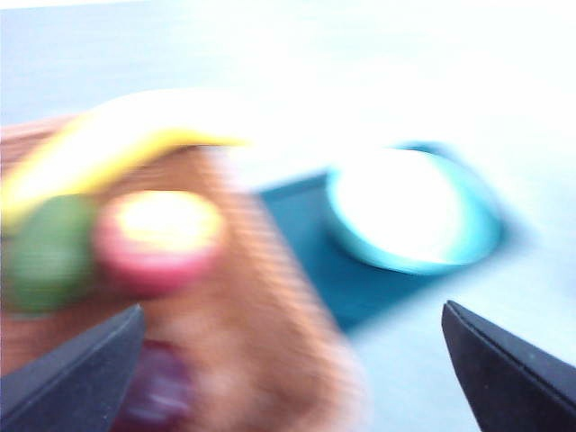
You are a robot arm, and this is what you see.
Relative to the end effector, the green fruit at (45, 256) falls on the left.
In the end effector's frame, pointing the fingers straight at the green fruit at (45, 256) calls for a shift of 15cm left and 4cm down.
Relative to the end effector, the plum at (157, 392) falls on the left.
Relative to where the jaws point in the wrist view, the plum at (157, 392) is 9cm down.
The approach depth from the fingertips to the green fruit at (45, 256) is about 12cm.
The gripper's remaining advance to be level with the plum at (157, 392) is 6cm.
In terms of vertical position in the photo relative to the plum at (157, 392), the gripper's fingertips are further up.
